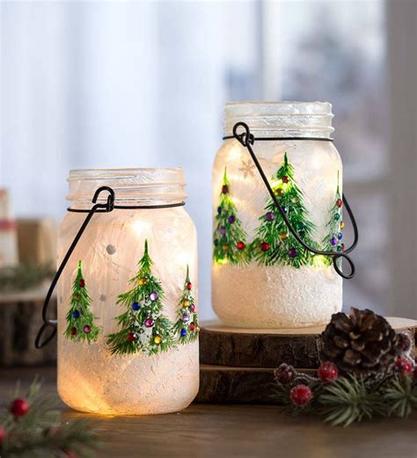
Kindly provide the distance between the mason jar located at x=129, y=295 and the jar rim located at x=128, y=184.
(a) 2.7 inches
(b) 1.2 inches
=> (a) 2.7 inches
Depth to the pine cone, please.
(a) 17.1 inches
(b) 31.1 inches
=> (b) 31.1 inches
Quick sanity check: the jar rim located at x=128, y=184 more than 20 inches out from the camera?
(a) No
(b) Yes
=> (b) Yes
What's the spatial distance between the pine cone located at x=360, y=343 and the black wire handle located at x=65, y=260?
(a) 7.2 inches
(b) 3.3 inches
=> (a) 7.2 inches
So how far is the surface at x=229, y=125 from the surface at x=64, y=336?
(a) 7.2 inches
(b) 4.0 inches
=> (a) 7.2 inches
